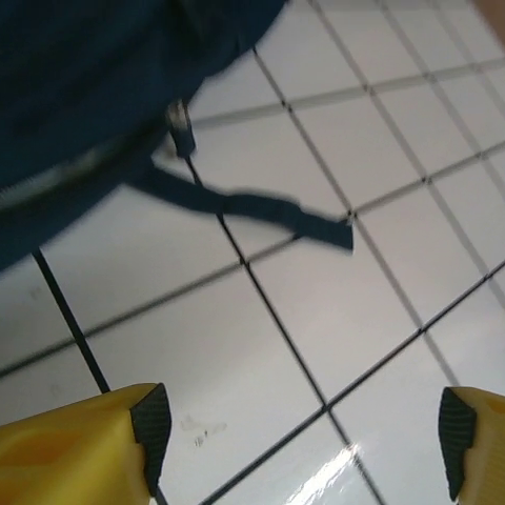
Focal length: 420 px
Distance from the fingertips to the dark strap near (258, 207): 19.7 centimetres.
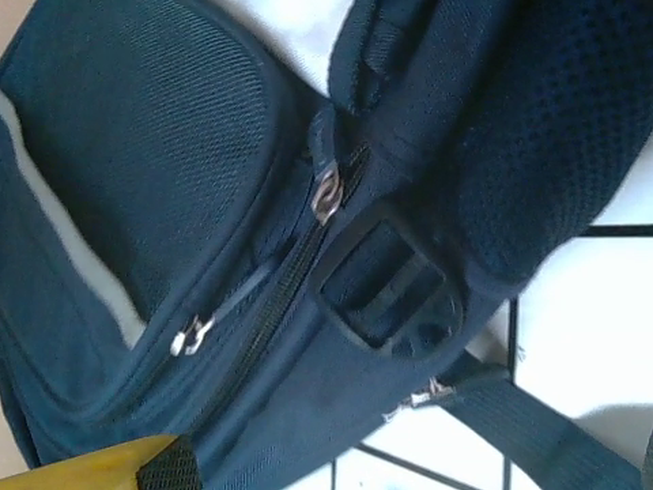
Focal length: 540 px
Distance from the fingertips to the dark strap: 9.5 centimetres.
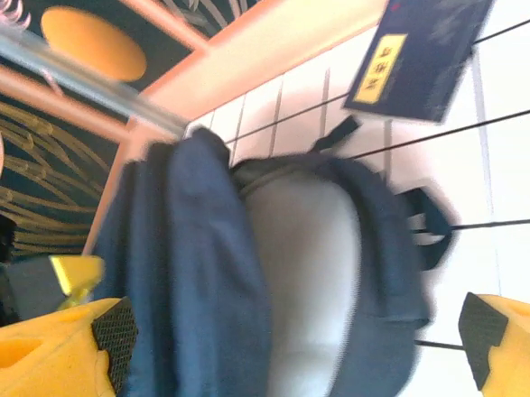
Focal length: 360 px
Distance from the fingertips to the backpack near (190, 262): 16.5 centimetres.
